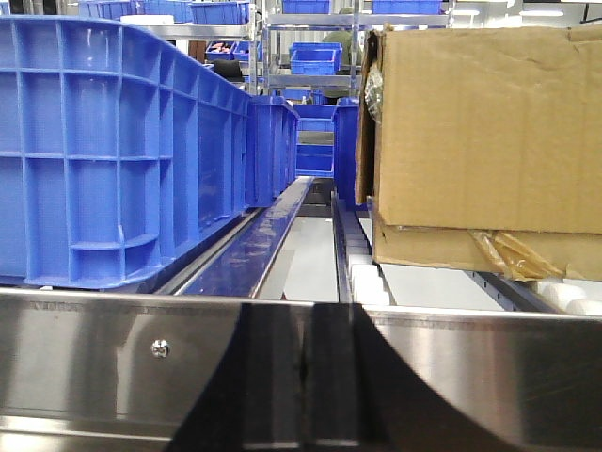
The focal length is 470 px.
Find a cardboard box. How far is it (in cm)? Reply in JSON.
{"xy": [480, 164], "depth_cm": 36.8}
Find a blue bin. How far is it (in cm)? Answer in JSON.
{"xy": [109, 195], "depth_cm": 29.0}
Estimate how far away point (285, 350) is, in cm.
9.3
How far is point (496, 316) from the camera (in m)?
0.227
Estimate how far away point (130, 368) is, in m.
0.239
